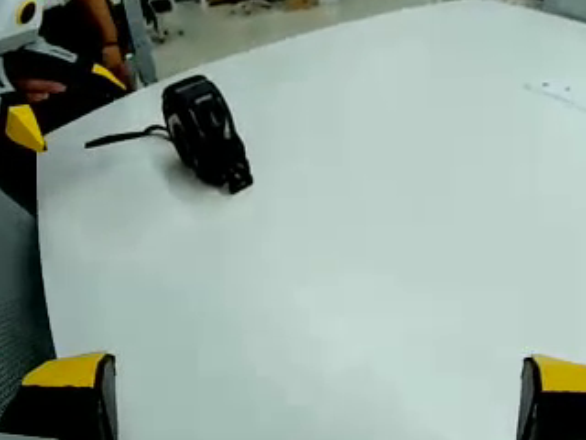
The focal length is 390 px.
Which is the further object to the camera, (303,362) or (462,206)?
(462,206)

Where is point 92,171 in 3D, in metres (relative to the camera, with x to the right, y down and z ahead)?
(-0.227, -0.048, 0.395)

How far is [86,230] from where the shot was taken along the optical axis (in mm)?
308

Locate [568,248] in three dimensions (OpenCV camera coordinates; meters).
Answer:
(0.186, 0.026, 0.217)

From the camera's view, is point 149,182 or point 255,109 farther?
point 255,109

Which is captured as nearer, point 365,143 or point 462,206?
point 462,206

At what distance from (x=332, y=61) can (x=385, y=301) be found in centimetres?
41.6

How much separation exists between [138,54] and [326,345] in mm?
1103

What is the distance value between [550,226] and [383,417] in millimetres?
178

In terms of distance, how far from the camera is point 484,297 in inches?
8.13

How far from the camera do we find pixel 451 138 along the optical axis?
0.33 metres

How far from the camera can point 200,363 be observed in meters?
0.20

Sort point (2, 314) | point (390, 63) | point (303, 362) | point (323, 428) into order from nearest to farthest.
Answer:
point (323, 428) → point (303, 362) → point (2, 314) → point (390, 63)

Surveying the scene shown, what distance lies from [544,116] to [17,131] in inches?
19.72

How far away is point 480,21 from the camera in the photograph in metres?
0.62

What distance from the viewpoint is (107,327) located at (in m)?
0.23

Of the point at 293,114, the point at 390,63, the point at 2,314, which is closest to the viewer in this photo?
the point at 2,314

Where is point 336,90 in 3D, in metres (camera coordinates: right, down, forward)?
(0.051, -0.153, 0.443)

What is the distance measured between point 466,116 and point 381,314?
0.25 metres

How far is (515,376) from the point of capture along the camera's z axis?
0.546ft

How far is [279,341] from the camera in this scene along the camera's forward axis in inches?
8.23

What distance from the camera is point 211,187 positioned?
33.0cm

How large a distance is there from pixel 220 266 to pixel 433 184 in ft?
0.56
